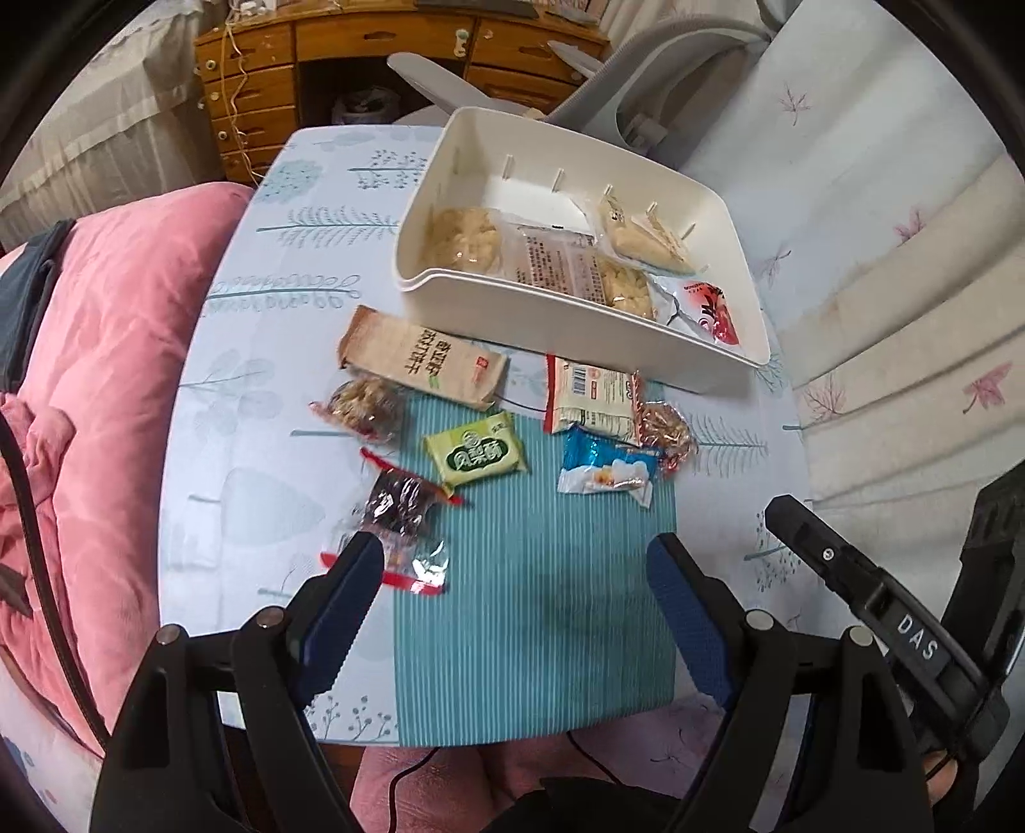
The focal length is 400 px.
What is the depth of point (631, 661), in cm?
27.0
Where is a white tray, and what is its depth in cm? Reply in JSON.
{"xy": [528, 169], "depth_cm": 34.2}
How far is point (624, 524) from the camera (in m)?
0.30
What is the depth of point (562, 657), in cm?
26.1
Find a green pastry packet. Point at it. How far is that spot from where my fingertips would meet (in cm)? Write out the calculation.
Where the fingertips would meet: pixel (509, 536), depth ≈ 13.1 cm
Green pastry packet: pixel (478, 449), depth ≈ 27.8 cm
Forward = object depth - fingertip depth = 27.8 - 13.1 = 14.7 cm
Right of the fingertips ≈ -2.2 cm
Down from the fingertips ≈ -2.3 cm
Distance = √(forward² + right² + down²) = √(14.7² + (-2.2)² + (-2.3)²) = 15.0 cm
